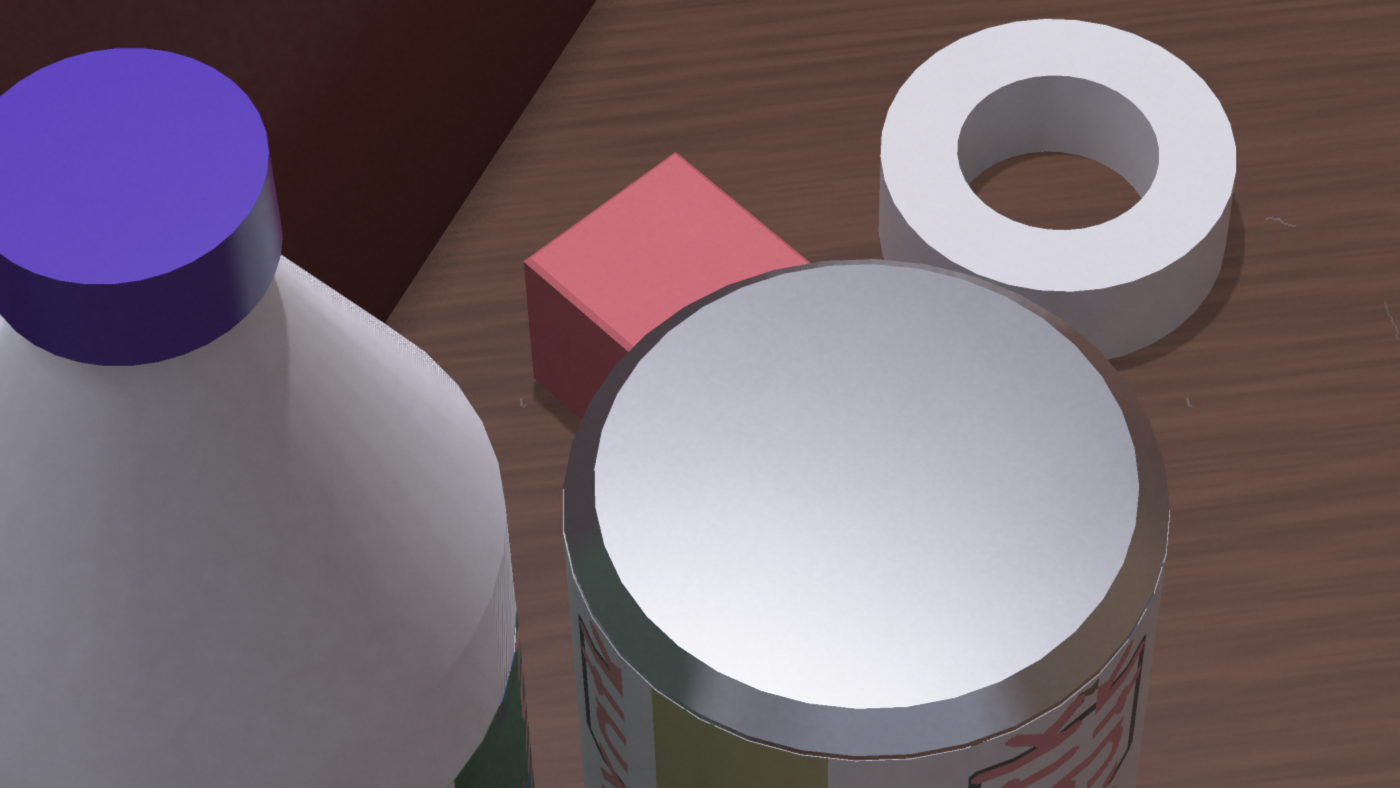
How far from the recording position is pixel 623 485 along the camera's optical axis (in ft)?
1.588

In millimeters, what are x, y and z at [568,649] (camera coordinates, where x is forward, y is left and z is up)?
(601, 20, -38)

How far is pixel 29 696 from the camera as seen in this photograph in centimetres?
41.8

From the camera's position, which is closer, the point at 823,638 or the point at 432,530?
the point at 432,530

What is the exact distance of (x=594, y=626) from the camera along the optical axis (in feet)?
1.573

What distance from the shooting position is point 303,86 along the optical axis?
1.887ft

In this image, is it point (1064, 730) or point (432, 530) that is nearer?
point (432, 530)

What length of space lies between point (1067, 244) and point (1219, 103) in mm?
38

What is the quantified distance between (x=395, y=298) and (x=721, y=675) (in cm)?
18.5

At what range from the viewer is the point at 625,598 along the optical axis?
18.70 inches

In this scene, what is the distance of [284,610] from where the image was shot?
413mm

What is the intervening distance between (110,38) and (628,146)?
6.33 inches

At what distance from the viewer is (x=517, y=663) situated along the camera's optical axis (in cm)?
45.8

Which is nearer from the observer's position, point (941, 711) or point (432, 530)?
point (432, 530)

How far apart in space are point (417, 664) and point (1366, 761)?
20.8 centimetres

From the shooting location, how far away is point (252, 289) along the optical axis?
0.393 meters

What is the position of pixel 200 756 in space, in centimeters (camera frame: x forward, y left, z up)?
(41.7, 5.2, -3.8)

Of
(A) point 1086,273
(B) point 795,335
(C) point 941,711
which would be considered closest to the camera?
(C) point 941,711

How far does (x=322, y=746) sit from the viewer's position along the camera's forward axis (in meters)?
0.421

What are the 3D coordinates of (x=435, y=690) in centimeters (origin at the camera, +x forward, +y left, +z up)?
(42.8, 2.8, -3.2)

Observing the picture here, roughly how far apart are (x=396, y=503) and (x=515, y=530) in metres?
0.193

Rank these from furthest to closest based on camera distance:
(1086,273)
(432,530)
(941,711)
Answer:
(1086,273)
(941,711)
(432,530)

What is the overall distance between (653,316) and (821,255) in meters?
0.055
